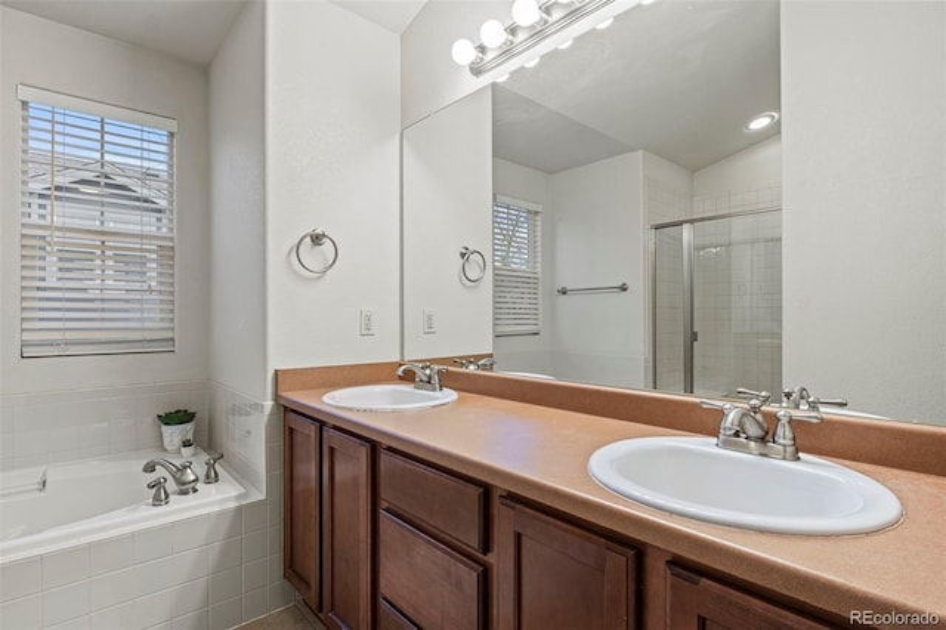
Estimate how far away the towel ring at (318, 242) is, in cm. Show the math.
Edge pixels: (316, 229), (316, 276)
Actual size ~ 20.3 cm
Size in pixels = 276 - 229 = 47 px
Focal length ~ 470 px
Distance = focal length * actual size / size in pixels = 470 * 20.3 / 47 = 203.0 cm
